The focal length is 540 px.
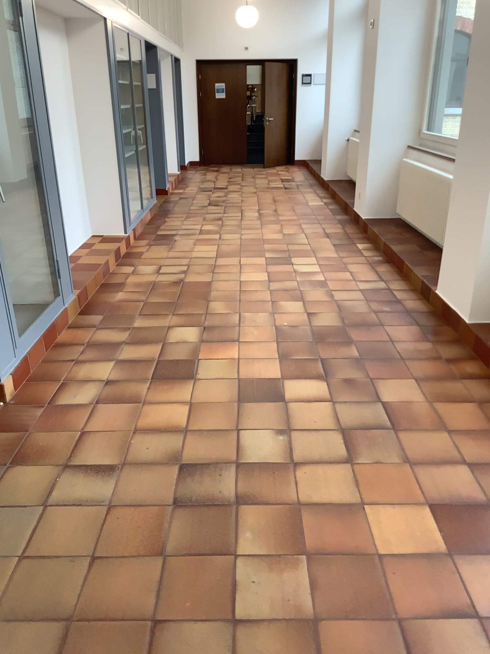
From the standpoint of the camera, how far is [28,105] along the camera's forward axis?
11.1 ft

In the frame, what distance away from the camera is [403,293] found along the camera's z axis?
4328 millimetres

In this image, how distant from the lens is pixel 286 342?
349 cm

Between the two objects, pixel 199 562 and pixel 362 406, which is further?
pixel 362 406

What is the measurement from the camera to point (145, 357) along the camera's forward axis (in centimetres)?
330

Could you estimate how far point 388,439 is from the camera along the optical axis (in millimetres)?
2506

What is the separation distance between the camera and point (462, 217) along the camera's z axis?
3623mm

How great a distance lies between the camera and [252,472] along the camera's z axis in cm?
229

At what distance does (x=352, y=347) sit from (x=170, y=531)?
6.02 feet

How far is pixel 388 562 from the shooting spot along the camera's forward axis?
6.04ft

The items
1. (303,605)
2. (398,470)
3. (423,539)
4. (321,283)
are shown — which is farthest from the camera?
(321,283)

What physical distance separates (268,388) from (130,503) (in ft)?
3.51

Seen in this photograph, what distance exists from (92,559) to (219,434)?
85cm

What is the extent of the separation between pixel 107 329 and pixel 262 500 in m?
1.97

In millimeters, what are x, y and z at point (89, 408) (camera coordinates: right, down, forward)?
(-788, 453, 2758)

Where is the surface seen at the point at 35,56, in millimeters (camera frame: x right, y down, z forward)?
(-1272, -1609, 3307)

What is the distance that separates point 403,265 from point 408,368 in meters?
2.03

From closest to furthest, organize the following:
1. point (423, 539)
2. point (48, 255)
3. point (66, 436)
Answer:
point (423, 539)
point (66, 436)
point (48, 255)

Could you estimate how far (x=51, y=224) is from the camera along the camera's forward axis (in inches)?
144

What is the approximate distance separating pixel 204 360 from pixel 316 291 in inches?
58.1

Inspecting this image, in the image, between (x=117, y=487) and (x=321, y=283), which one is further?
(x=321, y=283)

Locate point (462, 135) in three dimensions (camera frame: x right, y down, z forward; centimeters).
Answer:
(145, -122, 359)

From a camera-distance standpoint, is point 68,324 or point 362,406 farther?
point 68,324
